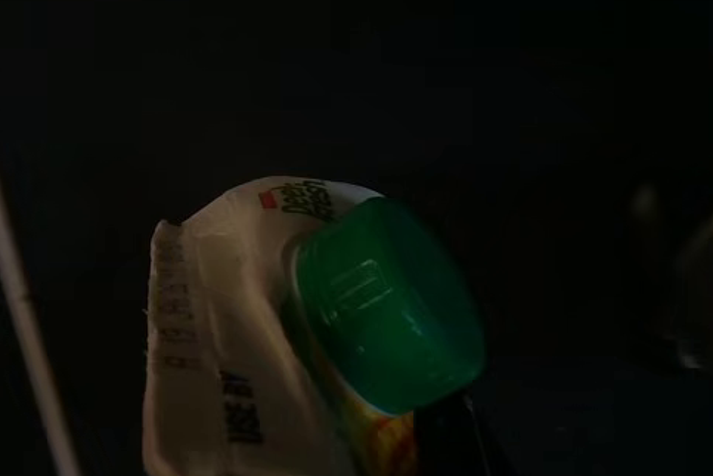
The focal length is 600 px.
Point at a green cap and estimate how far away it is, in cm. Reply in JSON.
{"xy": [387, 308], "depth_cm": 6.6}
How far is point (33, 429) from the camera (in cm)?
39.4
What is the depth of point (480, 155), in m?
0.369
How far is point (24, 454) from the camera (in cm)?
39.5
